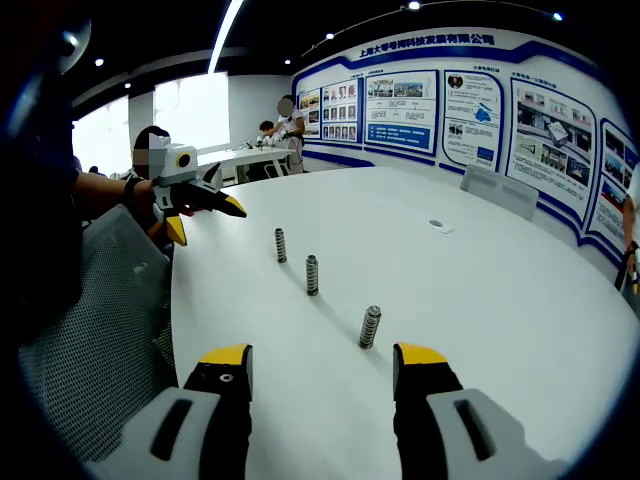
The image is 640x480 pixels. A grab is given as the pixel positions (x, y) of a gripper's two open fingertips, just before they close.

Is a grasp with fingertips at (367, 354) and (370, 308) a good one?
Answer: Yes

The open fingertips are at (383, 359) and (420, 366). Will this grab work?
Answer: No

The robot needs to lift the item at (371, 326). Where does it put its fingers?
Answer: [[351, 325], [386, 333]]

